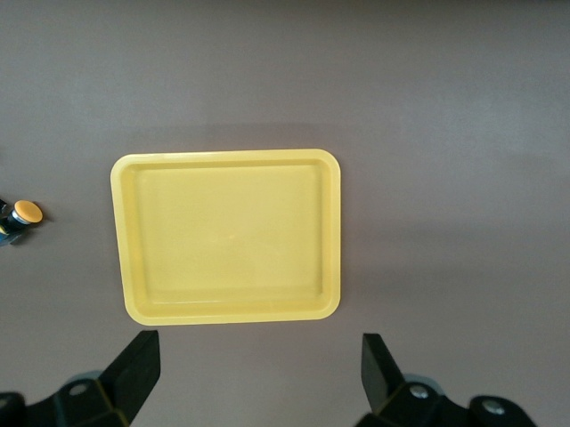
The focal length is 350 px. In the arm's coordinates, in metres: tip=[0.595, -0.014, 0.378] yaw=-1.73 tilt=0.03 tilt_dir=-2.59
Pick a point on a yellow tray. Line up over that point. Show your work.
Yellow tray: at (228, 235)
Going straight down, the gripper lands at: (272, 218)
Gap right in the picture ≈ -0.069 m
Gap up in the picture ≈ -0.025 m
Picture right, in the arm's axes = (cos(yaw), sin(yaw)) = (cos(-1.73), sin(-1.73)) = (-0.159, -0.987)
Picture up, in the arm's axes = (-sin(yaw), cos(yaw)) = (0.987, -0.159)
Move = gap right × picture right + gap up × picture up = -0.069 × (-0.159, -0.987) + (-0.025) × (0.987, -0.159) = (-0.014, 0.072) m
Goal = tip + move = (0.595, -0.014) + (-0.014, 0.072) = (0.581, 0.058) m
Length of the move = √((-0.014)² + 0.072²) = 0.073 m
Lined up before the move (within 0.02 m)? 0.073 ≥ 0.02, so no
